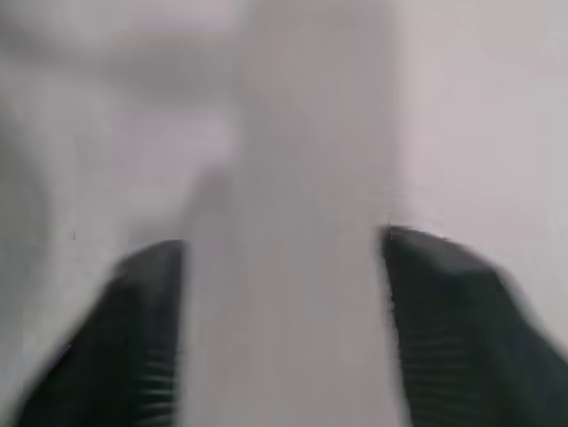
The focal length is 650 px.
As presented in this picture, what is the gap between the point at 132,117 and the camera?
183 mm

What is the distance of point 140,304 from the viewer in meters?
0.08

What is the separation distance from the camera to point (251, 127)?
19.3 centimetres

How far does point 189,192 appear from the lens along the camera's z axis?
18.4cm

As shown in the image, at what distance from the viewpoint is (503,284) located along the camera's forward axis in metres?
0.08

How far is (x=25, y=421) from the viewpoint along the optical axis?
6.2 cm

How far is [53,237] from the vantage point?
170mm

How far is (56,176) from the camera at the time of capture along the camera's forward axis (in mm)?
172

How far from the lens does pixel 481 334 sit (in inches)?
2.80
